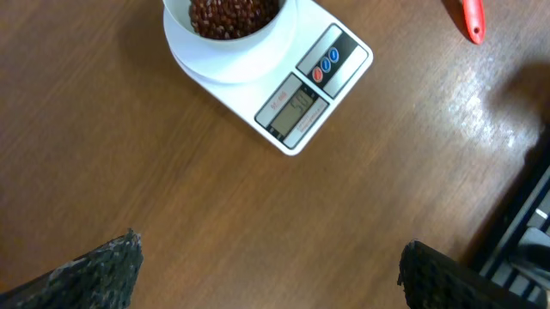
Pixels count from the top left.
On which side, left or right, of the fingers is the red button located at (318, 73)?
right
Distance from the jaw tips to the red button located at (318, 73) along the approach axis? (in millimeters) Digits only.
248
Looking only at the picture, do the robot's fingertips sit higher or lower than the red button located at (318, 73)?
Lower
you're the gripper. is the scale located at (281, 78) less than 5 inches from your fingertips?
No
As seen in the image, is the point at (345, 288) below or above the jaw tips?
Below
